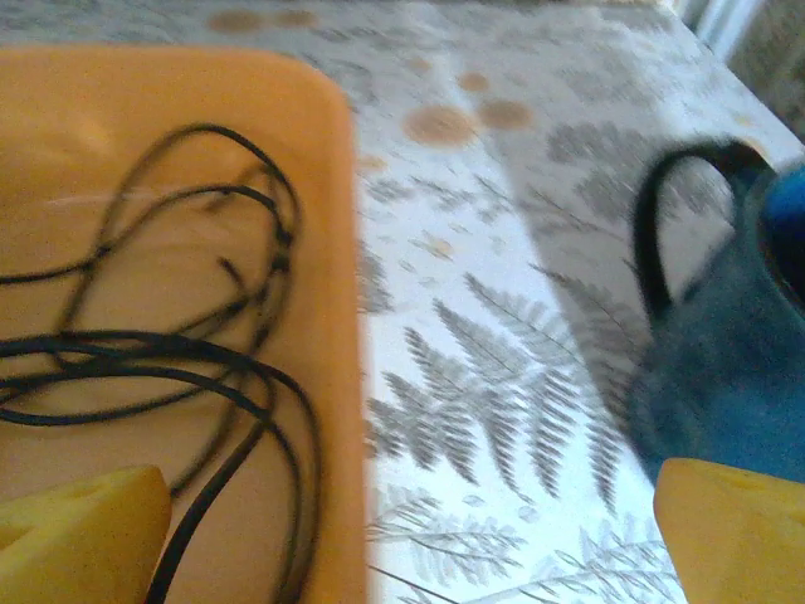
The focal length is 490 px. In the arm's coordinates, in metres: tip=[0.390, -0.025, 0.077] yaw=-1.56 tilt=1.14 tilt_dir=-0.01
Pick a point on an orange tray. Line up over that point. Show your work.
Orange tray: at (330, 189)
Where the gripper would land: (402, 564)
Gap right in the image ≈ -0.023 m
Gap up in the image ≈ 0.083 m
Image right, in the arm's axes = (cos(yaw), sin(yaw)) = (cos(-1.56), sin(-1.56)) = (0.011, -1.000)
Image up, in the arm's axes = (-sin(yaw), cos(yaw)) = (1.000, 0.011)
Move = gap right × image right + gap up × image up = -0.023 × (0.011, -1.000) + 0.083 × (1.000, 0.011) = (0.083, 0.024) m
Goal = tip + move = (0.390, -0.025) + (0.083, 0.024) = (0.473, -0.001) m
Distance to move = √(0.083² + 0.024²) = 0.086 m
Lined up before the move (within 0.02 m)? 0.086 ≥ 0.02, so no
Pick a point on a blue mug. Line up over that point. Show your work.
Blue mug: at (730, 365)
Where the gripper would land: (402, 564)
Gap right in the image ≈ 0.072 m
Gap up in the image ≈ 0.026 m
Image right, in the arm's axes = (cos(yaw), sin(yaw)) = (cos(-1.56), sin(-1.56)) = (0.011, -1.000)
Image up, in the arm's axes = (-sin(yaw), cos(yaw)) = (1.000, 0.011)
Move = gap right × image right + gap up × image up = 0.072 × (0.011, -1.000) + 0.026 × (1.000, 0.011) = (0.027, -0.072) m
Goal = tip + move = (0.390, -0.025) + (0.027, -0.072) = (0.417, -0.097) m
Distance to move = √(0.027² + (-0.072)²) = 0.077 m
Lined up before the move (within 0.02 m)? 0.077 ≥ 0.02, so no
